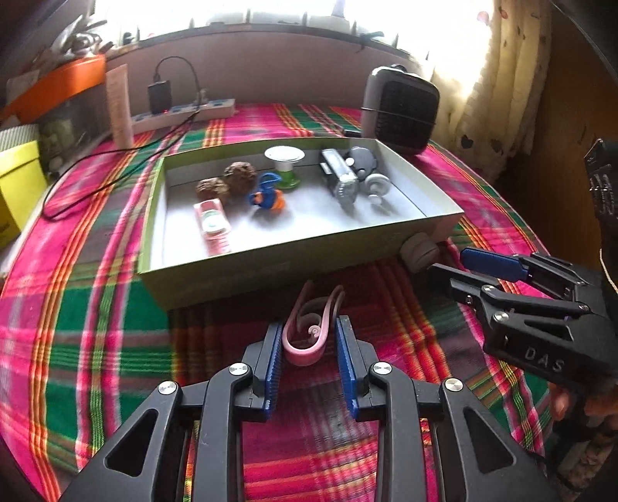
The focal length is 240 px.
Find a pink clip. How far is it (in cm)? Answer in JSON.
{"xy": [303, 319], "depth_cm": 12.0}
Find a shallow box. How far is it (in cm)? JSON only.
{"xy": [316, 238], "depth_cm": 12.5}
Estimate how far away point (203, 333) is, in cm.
12.0
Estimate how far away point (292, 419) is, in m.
0.10
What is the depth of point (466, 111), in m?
0.53
